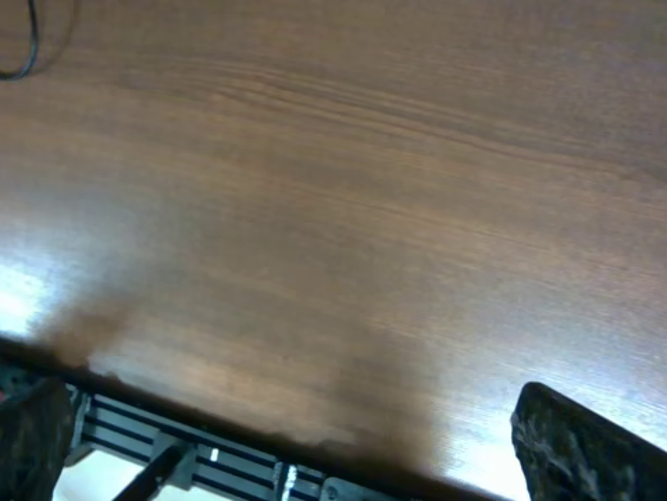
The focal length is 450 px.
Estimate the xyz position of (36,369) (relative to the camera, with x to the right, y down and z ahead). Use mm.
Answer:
(-327, 131, 467)

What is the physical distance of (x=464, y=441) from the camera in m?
0.427

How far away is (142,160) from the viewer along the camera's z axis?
45.6 centimetres

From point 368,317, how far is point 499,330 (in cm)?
11.6

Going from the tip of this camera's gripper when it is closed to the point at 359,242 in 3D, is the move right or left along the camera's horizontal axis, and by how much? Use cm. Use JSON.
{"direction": "right", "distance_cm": 3.2}

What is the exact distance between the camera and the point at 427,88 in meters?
0.416

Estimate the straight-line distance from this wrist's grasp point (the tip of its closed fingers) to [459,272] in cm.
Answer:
34.8

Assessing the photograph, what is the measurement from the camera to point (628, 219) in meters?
0.400

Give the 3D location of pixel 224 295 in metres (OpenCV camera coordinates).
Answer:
(-0.111, 0.046, 0.451)

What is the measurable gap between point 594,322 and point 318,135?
0.293m

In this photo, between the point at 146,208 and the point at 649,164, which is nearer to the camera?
the point at 649,164

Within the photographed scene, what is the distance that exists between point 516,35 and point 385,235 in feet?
0.677

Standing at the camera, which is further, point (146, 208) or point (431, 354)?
point (146, 208)

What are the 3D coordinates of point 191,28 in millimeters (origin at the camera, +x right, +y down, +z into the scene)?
(-144, -225, 442)

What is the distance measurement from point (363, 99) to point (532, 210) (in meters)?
0.181

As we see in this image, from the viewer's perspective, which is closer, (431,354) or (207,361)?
(431,354)

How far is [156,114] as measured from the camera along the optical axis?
1.481 feet

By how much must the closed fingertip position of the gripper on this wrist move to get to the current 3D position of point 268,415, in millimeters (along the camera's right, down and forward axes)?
(-57, 132, 357)

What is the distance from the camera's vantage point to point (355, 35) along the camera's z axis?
0.422 m

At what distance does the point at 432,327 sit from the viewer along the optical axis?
425mm

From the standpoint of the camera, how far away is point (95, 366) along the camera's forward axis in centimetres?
47.6

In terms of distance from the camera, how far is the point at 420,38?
41.5 cm

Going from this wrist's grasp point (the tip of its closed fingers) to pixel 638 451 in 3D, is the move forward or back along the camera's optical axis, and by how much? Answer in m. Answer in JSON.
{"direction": "back", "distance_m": 0.024}

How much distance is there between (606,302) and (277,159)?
0.318m

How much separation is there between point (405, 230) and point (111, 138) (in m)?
0.320
